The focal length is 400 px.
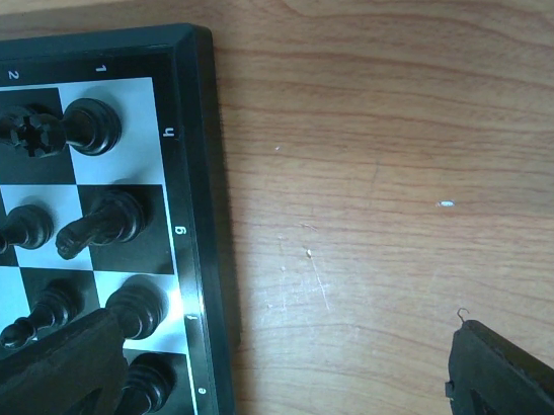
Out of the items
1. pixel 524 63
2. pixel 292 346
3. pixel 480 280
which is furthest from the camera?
pixel 292 346

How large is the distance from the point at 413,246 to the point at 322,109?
0.180 feet

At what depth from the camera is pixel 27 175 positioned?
0.448 feet

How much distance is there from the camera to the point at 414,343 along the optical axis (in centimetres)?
14.4

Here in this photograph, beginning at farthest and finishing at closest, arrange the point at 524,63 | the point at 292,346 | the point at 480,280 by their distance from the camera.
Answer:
the point at 292,346 → the point at 480,280 → the point at 524,63

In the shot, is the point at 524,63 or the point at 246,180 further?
the point at 246,180

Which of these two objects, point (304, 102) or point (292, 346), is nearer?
point (304, 102)

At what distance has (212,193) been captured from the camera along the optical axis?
12.9 cm

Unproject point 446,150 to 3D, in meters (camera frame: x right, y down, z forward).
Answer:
(0.053, -0.018, 0.121)

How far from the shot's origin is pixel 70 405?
77 millimetres

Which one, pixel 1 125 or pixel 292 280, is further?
pixel 292 280

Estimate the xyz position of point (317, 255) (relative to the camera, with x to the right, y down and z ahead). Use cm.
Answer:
(1.4, 1.7, 14.1)

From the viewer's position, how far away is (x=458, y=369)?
92 millimetres

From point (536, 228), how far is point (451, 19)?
0.069 metres

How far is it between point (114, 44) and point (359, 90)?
0.075 meters

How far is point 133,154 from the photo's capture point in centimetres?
12.6

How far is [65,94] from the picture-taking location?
12.5 cm

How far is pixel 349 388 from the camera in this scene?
0.155 m

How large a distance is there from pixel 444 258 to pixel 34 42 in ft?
0.490

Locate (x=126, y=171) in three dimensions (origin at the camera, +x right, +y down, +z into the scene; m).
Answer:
(-0.049, -0.012, 0.128)

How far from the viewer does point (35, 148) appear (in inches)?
4.00

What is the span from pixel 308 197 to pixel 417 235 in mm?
39

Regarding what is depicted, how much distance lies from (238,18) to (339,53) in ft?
0.110
